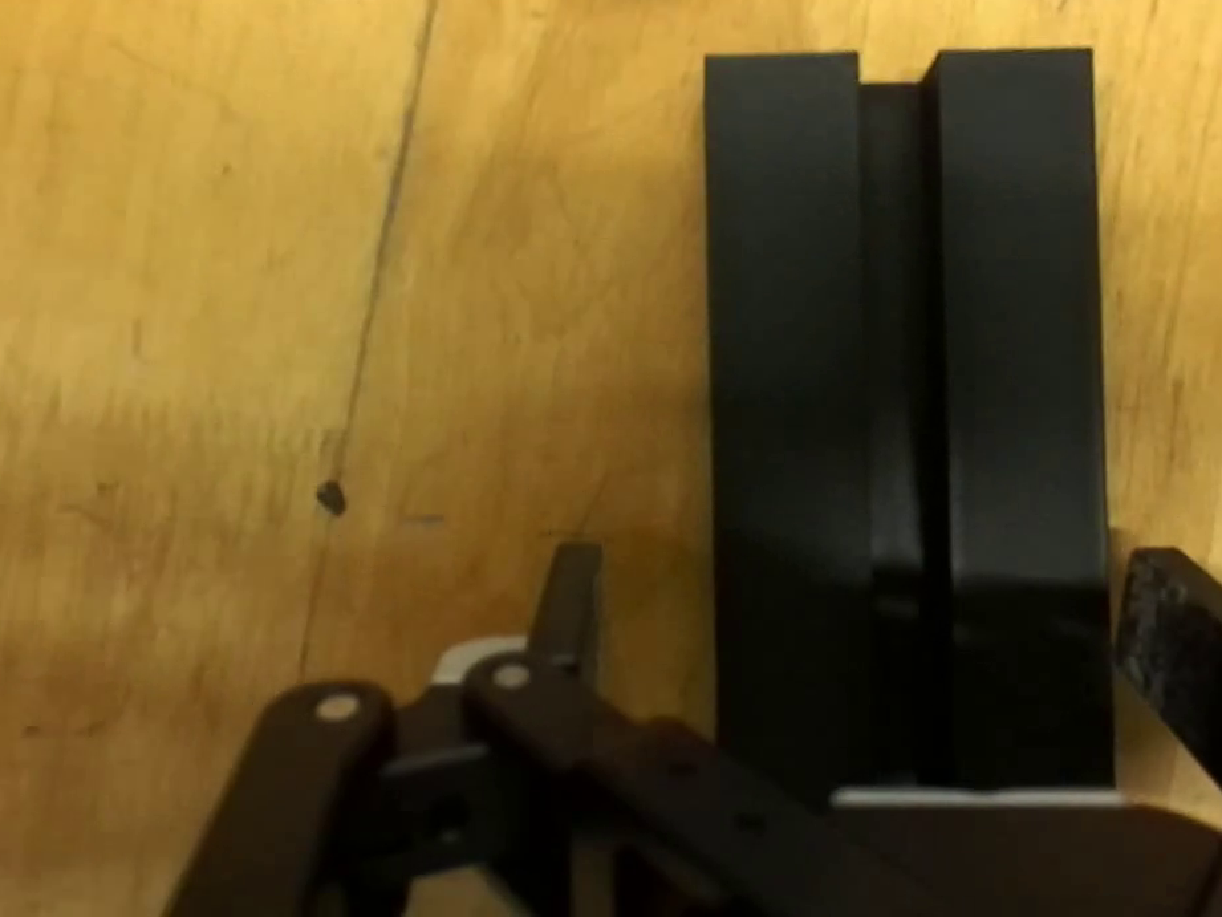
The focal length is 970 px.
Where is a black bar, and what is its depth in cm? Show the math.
Location: (787, 335)
Edges: (712, 432), (868, 429)
Size in the image = sqrt((868 - 712)**2 + (432 - 429)**2) = 156 px
Real size ~ 2.5 cm
Depth = focal length * real size / size in the image = 970 * 2.5 / 156 = 15.5 cm
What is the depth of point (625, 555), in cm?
17.1
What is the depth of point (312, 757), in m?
0.099
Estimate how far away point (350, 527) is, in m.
0.171
